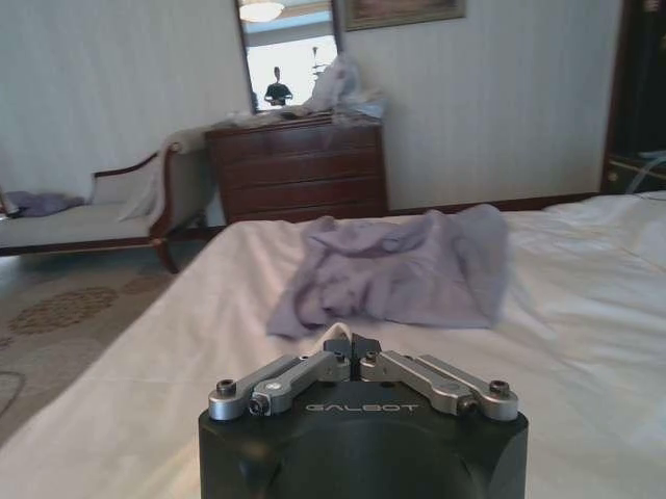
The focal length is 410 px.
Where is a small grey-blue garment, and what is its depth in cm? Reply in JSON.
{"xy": [431, 269], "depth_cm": 75.7}
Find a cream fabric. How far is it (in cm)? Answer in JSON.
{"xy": [577, 343], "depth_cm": 60.6}
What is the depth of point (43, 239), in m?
2.780
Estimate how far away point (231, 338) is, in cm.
72.1
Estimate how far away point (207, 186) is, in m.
3.091
